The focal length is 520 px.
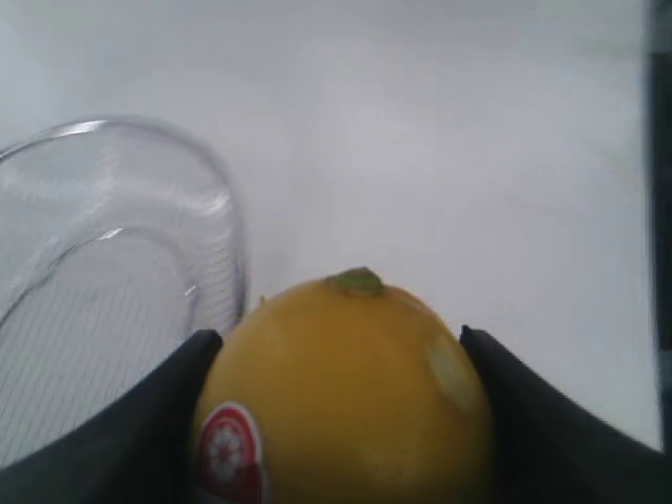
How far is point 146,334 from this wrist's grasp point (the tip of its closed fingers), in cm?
21.8

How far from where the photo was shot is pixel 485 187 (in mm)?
356

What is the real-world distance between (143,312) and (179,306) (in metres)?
0.021

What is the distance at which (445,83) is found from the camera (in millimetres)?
403

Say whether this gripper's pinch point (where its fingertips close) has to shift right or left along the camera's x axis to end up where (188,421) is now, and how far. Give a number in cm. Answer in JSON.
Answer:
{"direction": "left", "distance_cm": 2.8}

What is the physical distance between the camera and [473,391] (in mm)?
95

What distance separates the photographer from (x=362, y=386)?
0.091 m

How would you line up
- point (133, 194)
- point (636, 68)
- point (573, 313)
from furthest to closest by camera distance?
point (636, 68), point (133, 194), point (573, 313)

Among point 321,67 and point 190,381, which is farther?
point 321,67

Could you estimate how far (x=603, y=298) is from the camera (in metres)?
0.311

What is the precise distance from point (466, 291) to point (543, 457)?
0.251 metres

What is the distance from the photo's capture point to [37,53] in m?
0.427

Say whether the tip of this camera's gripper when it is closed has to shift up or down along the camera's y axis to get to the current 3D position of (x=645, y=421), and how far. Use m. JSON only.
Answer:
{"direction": "down", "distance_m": 0.069}

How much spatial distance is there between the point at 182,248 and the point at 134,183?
0.066 meters

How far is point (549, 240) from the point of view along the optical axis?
334 millimetres

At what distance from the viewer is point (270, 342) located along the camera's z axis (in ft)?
0.322

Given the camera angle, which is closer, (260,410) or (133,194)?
(260,410)

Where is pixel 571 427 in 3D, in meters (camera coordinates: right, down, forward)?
(0.035, 0.029, 0.077)

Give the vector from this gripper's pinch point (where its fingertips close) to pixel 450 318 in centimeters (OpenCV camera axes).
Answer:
(6.8, 2.2, 19.2)

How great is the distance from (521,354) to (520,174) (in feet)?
0.420

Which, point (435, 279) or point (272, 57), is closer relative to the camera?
point (435, 279)

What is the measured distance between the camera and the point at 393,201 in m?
0.354

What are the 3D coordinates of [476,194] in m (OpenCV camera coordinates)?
(0.097, -0.023, 0.354)

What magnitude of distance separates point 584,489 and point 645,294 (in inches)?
11.50

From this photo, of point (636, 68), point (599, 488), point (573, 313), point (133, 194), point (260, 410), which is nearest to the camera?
point (599, 488)

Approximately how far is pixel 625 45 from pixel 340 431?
441mm

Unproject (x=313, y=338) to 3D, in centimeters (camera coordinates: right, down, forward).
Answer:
(-0.4, 2.0, 9.6)
